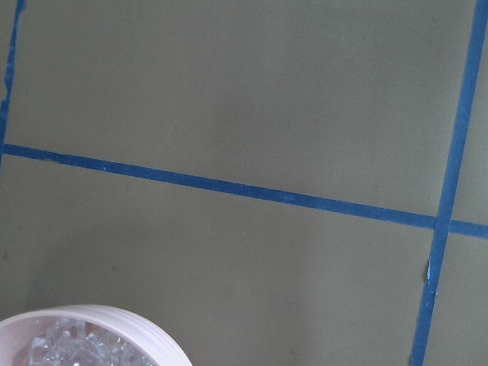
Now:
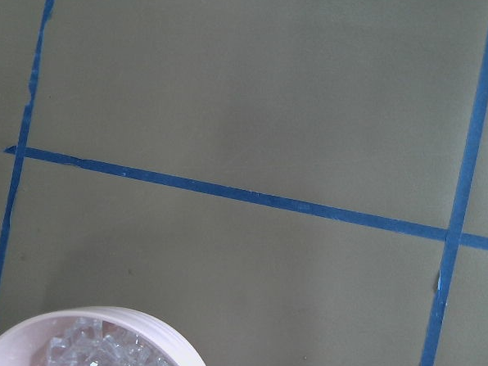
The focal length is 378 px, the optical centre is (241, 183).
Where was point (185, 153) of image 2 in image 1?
[166, 145]
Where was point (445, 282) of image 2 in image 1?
[435, 270]
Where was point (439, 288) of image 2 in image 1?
[429, 277]
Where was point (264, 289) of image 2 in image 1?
[250, 283]
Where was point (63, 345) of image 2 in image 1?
[46, 346]
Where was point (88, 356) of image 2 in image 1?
[70, 356]
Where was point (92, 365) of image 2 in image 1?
[74, 365]
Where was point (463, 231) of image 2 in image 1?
[452, 218]
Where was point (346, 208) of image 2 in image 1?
[332, 197]
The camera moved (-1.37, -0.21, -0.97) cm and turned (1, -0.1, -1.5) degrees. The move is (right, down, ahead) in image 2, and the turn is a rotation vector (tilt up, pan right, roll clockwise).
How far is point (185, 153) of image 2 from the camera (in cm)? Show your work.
Match in image 1: (166, 145)
Lens distortion: small
With the camera's turn undone = (166, 145) rotated by (-1, 0.1, 1.5) degrees = (168, 150)
Shift in x = 168 - 185 = -17 px
Pixels from centre = 168 - 241 = -73 px
Depth = (focal length * move right - pixels from centre * move ahead) / shift = (378 * (-1.37) - (-73) * (-0.97)) / (-17) = (-517.86 - 70.81) / (-17) = -588.67 / (-17) = 34.6 cm
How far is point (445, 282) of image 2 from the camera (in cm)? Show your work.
Match in image 1: (435, 270)
Lens distortion: small
With the camera's turn undone = (435, 270) rotated by (-1, 0.1, 1.5) degrees = (434, 282)
Shift in x = 434 - 445 = -11 px
Pixels from centre = 434 - 241 = 193 px
Depth = (focal length * move right - pixels from centre * move ahead) / shift = (378 * (-1.37) - 193 * (-0.97)) / (-11) = (-517.86 - (-187.21)) / (-11) = -330.65 / (-11) = 30.1 cm
